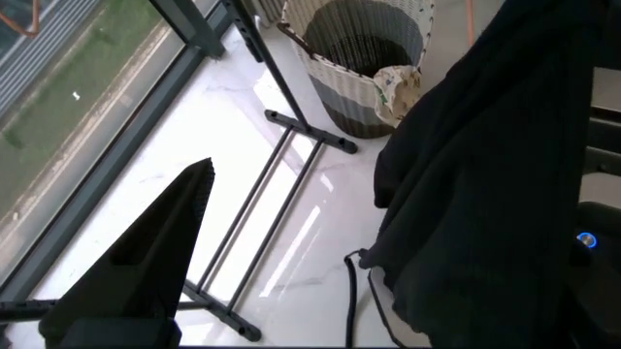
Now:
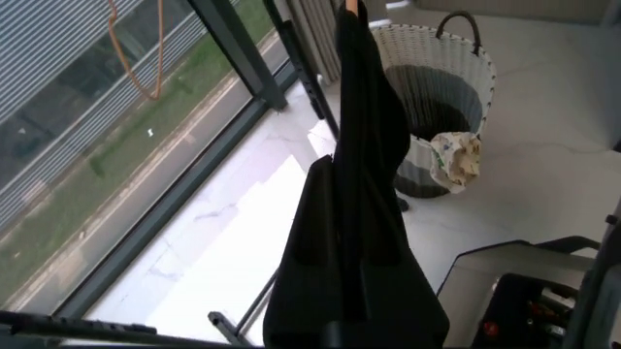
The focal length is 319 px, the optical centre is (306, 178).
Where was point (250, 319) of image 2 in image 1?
[211, 274]
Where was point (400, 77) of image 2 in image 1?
[341, 13]
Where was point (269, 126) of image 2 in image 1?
[208, 76]
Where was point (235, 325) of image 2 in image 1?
[196, 282]
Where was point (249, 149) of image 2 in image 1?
[190, 104]
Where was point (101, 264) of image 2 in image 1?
[42, 242]
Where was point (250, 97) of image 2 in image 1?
[183, 45]
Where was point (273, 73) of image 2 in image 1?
[205, 16]
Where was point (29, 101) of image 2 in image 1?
out of view
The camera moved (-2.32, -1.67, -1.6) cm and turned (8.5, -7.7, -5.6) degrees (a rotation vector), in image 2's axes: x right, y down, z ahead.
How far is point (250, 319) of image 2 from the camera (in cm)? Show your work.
Same point in image 1: (211, 274)
Lens distortion: small
With the camera's turn undone = (211, 274) rotated by (-8.5, 7.7, 5.6) degrees = (241, 316)
Parallax in x = 241 - 250 = -9 px, too small to triangulate
Depth by eye ≈ 113.4 cm
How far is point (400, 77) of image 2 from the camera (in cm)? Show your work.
Same point in image 1: (341, 13)
Lens distortion: small
With the camera's turn undone = (341, 13) rotated by (-8.5, 7.7, 5.6) degrees = (395, 72)
Parallax in x = 395 - 400 = -5 px, too small to triangulate
Depth by eye ≈ 114.7 cm
